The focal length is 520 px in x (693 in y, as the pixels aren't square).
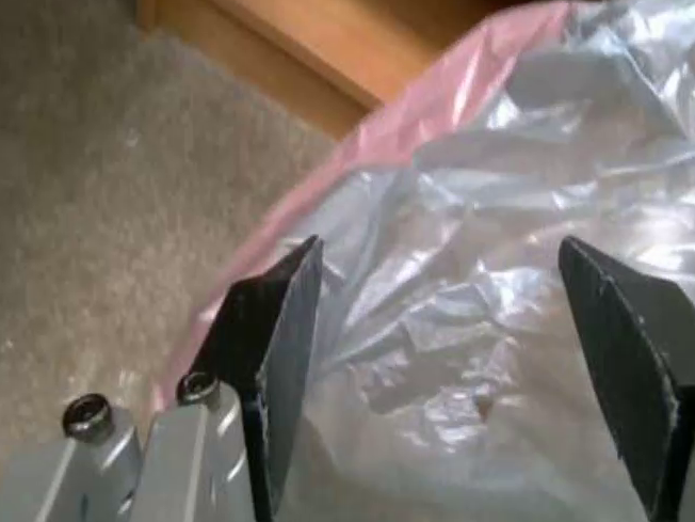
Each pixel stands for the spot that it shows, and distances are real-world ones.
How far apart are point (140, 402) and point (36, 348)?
67 mm

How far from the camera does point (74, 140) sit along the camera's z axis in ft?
1.32

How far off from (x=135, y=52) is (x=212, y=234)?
5.47 inches

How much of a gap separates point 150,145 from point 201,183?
44 millimetres

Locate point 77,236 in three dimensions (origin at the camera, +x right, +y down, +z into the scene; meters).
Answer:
(-0.186, -0.013, 0.379)

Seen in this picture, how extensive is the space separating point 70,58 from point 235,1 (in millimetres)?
132

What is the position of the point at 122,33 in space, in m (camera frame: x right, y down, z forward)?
(-0.185, -0.141, 0.450)

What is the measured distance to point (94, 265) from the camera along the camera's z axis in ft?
1.23

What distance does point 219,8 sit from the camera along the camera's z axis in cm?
43.6

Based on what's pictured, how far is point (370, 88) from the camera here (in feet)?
1.41

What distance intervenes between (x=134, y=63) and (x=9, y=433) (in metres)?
0.23

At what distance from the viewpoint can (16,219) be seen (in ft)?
1.22

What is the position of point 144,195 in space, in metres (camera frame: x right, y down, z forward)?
(-0.150, -0.036, 0.406)

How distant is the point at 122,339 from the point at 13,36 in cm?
20.3

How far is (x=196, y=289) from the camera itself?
1.287 feet

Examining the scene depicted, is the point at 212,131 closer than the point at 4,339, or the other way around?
the point at 4,339

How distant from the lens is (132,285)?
0.38m

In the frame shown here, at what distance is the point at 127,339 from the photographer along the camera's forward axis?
0.36m

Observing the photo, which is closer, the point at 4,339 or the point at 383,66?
the point at 4,339

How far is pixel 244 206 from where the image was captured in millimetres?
430
